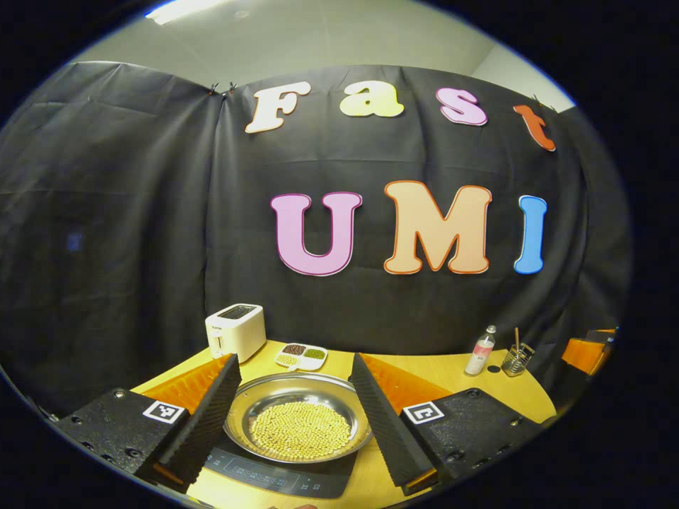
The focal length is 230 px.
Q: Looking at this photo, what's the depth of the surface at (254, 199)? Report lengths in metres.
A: approx. 0.709 meters
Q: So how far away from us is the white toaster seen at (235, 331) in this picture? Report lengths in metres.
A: approx. 0.521 meters
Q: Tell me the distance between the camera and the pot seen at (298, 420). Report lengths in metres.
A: approx. 0.312 meters
